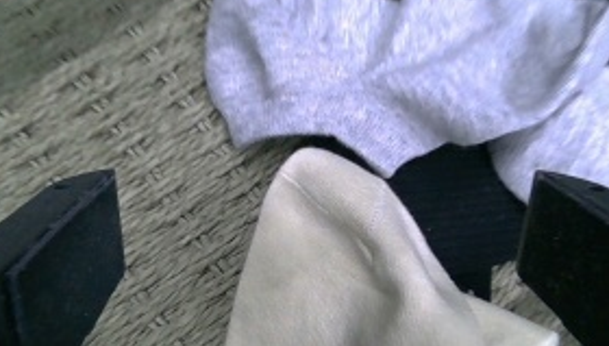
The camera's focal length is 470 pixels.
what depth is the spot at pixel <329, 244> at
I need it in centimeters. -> 14.3 cm
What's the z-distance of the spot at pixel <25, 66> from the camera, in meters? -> 0.163 m
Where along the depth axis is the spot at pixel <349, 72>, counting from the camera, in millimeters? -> 159 mm
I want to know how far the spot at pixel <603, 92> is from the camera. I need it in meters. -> 0.173 m
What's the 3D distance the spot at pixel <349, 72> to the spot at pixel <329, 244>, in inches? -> 2.3 in
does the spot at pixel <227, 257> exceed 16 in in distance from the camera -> No
